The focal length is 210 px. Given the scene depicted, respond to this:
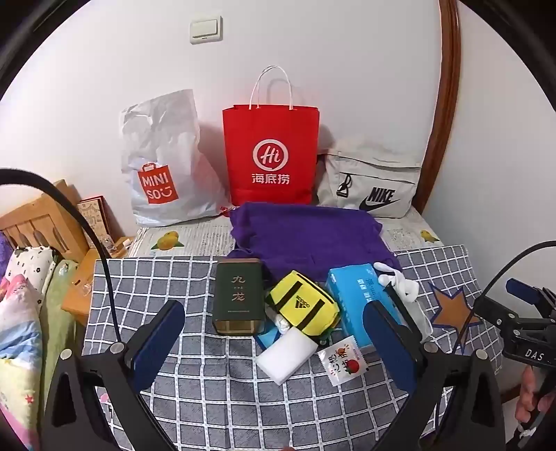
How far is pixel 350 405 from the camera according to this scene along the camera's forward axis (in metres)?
0.236

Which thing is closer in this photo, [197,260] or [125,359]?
[125,359]

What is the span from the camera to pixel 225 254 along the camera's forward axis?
462 mm

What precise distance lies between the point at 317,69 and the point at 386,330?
64.6 cm

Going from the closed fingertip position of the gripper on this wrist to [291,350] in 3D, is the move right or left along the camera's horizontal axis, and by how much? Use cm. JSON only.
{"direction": "right", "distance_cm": 2.5}

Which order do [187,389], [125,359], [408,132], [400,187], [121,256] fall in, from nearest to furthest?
[125,359] → [187,389] → [400,187] → [408,132] → [121,256]

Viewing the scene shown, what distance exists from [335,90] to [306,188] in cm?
32.4

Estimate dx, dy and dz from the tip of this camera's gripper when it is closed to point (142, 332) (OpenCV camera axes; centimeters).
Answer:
(-5.7, 0.5, -5.7)

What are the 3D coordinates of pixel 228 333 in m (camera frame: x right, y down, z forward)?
(-0.074, 0.151, 0.320)

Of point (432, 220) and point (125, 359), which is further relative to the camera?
point (432, 220)

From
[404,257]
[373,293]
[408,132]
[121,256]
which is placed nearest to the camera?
[373,293]

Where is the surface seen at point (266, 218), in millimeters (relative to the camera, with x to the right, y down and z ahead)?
(-21, -58, 537)

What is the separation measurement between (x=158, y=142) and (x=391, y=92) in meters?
0.690

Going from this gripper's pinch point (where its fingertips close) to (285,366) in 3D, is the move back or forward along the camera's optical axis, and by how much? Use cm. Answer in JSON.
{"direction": "forward", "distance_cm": 12.5}

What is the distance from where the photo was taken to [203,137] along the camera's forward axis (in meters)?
0.560

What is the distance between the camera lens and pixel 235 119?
432 millimetres

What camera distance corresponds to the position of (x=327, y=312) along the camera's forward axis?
0.303 m

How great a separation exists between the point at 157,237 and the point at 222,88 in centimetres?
44.6

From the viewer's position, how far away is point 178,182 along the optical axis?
42.4cm

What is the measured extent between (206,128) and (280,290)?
50.5cm

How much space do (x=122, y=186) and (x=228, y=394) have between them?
0.742m

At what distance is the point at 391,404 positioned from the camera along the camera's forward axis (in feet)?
0.725

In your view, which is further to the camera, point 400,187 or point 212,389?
point 400,187

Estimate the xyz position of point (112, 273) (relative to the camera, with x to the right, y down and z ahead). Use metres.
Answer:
(-0.365, 0.074, 0.376)

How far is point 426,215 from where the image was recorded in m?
0.733

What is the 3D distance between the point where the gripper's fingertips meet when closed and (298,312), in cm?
20.7

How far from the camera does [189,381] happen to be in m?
0.253
